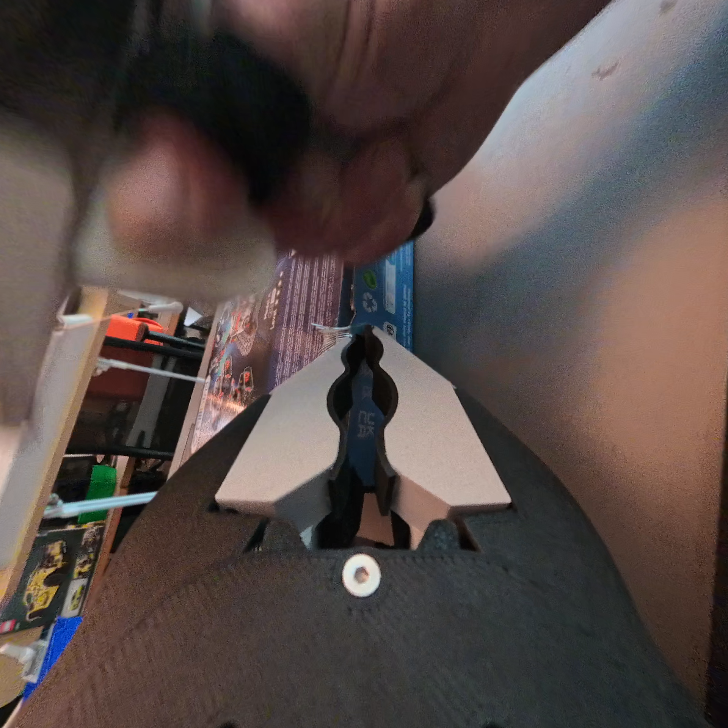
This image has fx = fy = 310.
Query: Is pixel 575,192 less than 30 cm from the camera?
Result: yes
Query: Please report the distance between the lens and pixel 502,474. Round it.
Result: It's roughly 7 cm from the lens.
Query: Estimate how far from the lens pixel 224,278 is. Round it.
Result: Roughly 9 cm.
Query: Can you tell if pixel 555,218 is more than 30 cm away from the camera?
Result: no
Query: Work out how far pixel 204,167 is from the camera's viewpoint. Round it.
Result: Depth: 7 cm.
